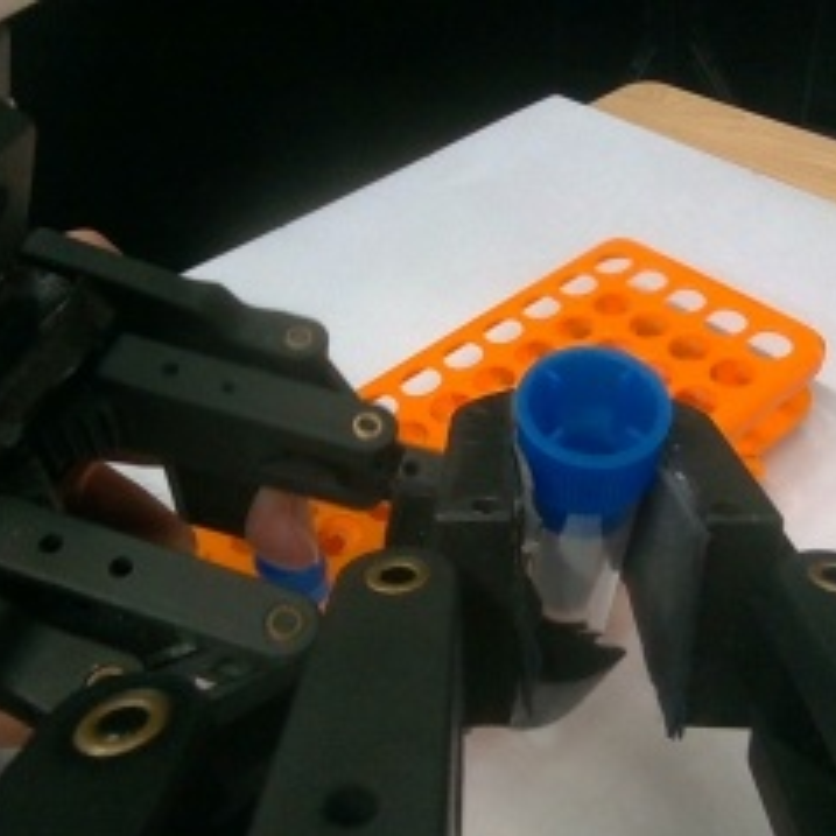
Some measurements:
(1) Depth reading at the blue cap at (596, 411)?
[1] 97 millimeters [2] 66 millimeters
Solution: 1
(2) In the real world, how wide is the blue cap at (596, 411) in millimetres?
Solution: 16 millimeters
